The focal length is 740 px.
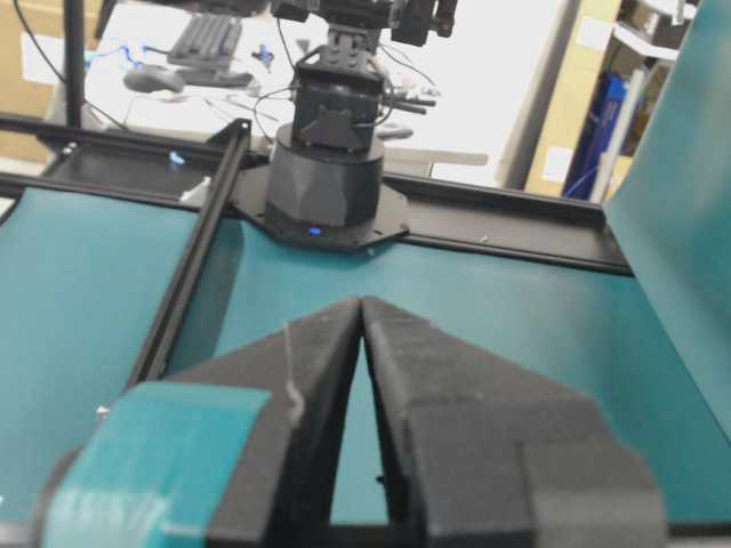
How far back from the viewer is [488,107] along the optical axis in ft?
5.535

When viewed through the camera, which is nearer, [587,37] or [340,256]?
[340,256]

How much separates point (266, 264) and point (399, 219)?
0.165m

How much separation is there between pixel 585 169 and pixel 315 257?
207.3 centimetres

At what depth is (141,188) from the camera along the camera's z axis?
826mm

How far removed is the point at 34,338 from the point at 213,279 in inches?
6.60

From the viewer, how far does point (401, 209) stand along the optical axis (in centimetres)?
83.1

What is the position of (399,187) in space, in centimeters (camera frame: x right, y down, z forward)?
(4.7, -11.9, 91.7)

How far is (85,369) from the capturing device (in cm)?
56.0

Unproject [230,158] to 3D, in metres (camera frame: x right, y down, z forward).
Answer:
(-0.146, -0.140, 0.826)

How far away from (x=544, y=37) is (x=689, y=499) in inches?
66.27

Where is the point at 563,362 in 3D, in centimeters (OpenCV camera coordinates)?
(18.2, 7.1, 67.0)

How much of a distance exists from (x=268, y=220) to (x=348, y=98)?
0.491ft

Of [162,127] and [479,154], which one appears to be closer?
[162,127]

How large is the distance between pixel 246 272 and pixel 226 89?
637mm

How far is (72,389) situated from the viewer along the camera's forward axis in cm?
54.0

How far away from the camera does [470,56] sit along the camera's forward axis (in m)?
1.846

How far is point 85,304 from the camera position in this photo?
625 mm

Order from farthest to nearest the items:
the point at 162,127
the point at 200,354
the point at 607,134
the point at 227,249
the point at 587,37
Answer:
the point at 607,134 → the point at 587,37 → the point at 162,127 → the point at 227,249 → the point at 200,354

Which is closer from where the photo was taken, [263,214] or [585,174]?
[263,214]

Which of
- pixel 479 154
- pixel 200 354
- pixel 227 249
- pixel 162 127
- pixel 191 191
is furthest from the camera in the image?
pixel 479 154

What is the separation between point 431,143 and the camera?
1.443 metres

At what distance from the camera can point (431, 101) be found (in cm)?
150.2
